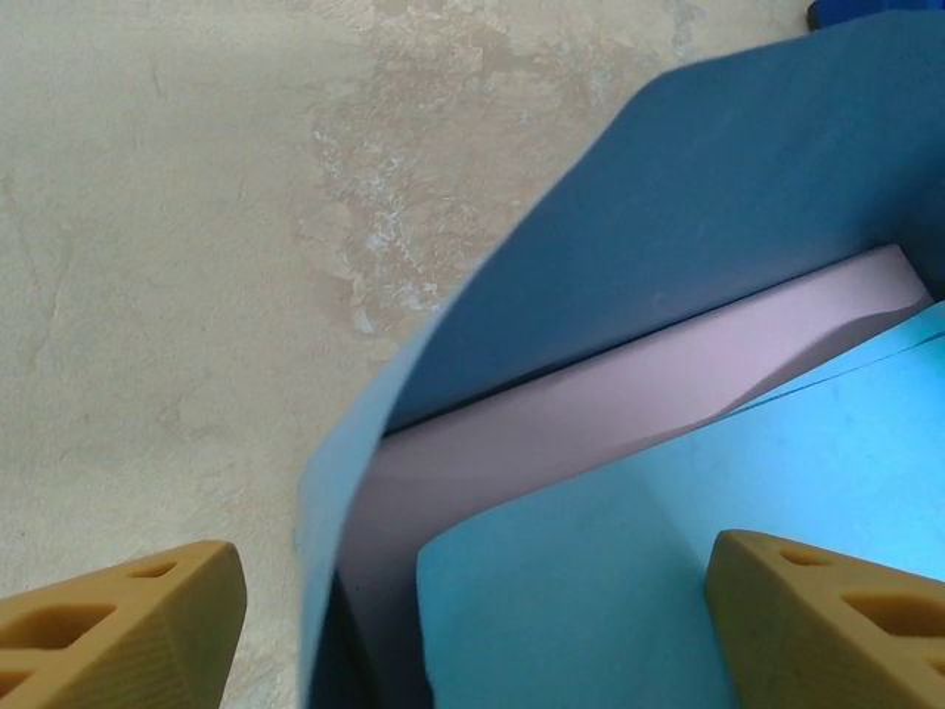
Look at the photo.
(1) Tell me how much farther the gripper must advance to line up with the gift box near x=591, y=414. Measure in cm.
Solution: The gift box near x=591, y=414: 2.3 centimeters.
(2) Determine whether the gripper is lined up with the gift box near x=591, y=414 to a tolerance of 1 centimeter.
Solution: No
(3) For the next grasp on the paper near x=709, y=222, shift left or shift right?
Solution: Right for the paper near x=709, y=222.
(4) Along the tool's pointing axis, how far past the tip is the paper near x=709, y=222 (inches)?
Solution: Something like 1.0 inches.
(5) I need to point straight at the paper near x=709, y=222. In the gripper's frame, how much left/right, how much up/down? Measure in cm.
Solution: Move the gripper 3.9 centimeters to the right and 5.0 centimeters up.
